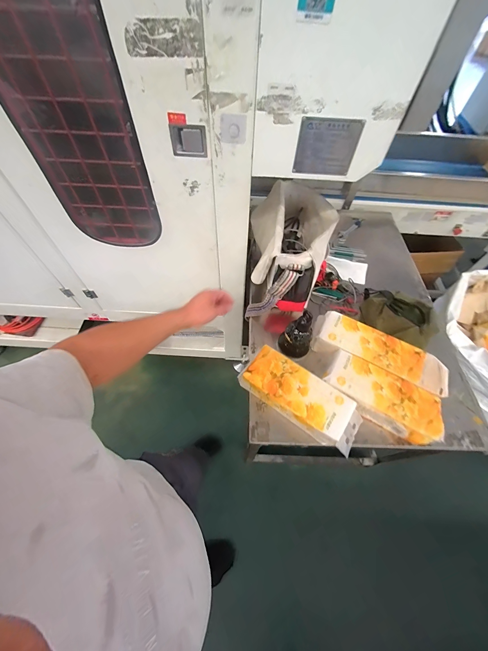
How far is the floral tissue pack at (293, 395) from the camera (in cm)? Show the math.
Edge pixels: (249, 362), (355, 436)
Physical size ≈ 37.5 cm
Size in the image = √((355 - 249)² + (436 - 362)²) = 129 px
Focal length ≈ 260 px
Distance = focal length · physical size / size in the image = 260 · 37.5 / 129 = 75.6 cm
